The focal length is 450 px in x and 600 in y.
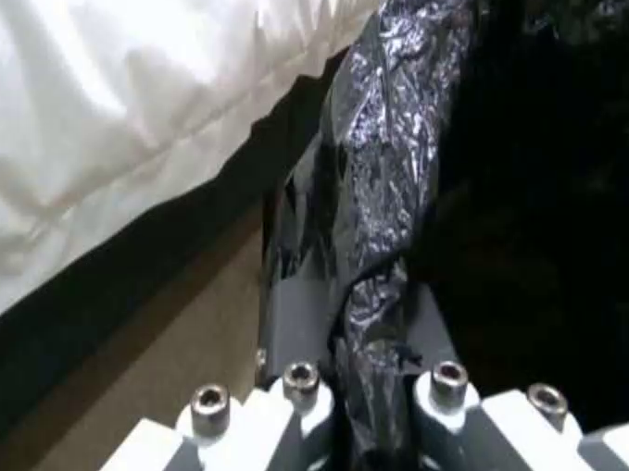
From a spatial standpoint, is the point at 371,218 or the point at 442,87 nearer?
the point at 371,218

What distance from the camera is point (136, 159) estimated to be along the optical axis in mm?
365

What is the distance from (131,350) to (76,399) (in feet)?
0.349

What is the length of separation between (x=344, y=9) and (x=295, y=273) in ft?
2.009

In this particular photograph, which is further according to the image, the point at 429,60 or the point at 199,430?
the point at 429,60

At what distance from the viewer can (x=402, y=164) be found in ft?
0.365

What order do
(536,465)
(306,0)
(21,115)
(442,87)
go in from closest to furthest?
(536,465)
(442,87)
(21,115)
(306,0)

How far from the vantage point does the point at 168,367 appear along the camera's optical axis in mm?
712

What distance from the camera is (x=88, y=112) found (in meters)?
0.310

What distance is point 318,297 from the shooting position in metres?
0.114

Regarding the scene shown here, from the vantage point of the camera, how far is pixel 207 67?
400 mm

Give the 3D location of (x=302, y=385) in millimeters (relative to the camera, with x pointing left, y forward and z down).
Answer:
(2, 90, 23)

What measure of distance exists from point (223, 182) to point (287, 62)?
0.140 metres

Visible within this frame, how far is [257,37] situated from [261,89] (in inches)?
2.23

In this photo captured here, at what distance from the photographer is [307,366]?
9.3cm

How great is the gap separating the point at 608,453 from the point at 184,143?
0.382 metres

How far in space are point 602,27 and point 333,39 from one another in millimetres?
574

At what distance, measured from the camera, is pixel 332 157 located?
121mm

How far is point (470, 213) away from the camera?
7.75 inches

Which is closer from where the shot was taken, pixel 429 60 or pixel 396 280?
pixel 396 280

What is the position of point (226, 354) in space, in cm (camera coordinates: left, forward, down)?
(14.8, 74.8, 15.0)

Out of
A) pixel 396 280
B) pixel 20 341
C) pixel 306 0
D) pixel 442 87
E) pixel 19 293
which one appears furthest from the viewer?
pixel 306 0

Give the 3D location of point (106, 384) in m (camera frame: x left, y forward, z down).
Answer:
(0.319, 0.673, 0.171)
